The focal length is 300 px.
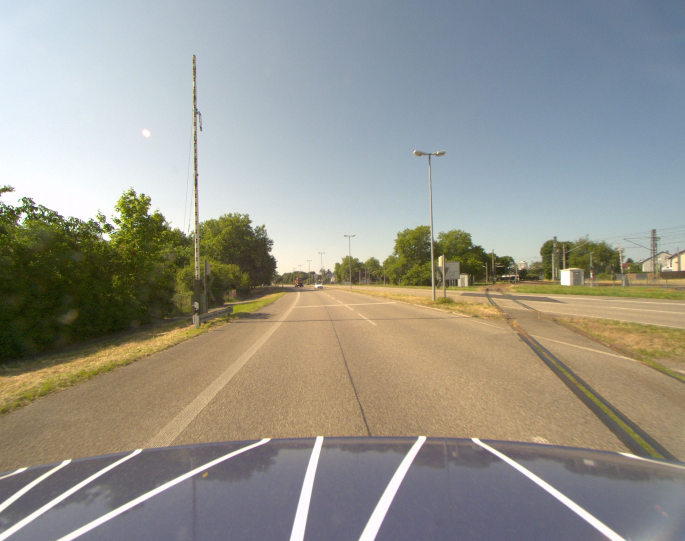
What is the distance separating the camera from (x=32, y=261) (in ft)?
33.1

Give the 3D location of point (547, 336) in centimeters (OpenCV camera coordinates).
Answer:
(578, 191, 901)

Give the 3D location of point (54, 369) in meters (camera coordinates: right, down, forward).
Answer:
(-6.76, 2.32, 6.46)

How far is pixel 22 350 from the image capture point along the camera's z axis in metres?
8.16

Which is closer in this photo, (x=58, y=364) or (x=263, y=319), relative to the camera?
(x=58, y=364)

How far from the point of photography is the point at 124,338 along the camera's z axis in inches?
465

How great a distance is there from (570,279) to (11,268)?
59.5 meters

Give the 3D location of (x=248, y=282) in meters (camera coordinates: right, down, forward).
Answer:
(-15.90, 2.07, 49.29)

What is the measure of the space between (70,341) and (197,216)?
6.65 m

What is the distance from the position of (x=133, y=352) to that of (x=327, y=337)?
538 centimetres

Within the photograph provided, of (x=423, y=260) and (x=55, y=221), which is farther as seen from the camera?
(x=423, y=260)

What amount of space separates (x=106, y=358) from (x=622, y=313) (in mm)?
19575

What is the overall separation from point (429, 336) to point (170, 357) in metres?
7.22

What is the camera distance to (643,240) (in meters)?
52.6

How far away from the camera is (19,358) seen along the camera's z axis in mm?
8166

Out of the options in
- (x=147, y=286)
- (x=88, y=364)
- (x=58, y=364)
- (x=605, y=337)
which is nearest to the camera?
(x=88, y=364)

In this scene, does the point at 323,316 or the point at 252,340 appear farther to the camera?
the point at 323,316

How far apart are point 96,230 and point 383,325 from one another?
45.2 ft

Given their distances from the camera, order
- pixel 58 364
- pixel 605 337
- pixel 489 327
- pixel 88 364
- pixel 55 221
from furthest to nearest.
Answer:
1. pixel 55 221
2. pixel 489 327
3. pixel 605 337
4. pixel 58 364
5. pixel 88 364

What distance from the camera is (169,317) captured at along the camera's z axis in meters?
19.6

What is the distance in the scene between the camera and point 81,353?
345 inches

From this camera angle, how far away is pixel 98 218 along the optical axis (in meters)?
15.4

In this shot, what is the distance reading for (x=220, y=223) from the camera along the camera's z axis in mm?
61440
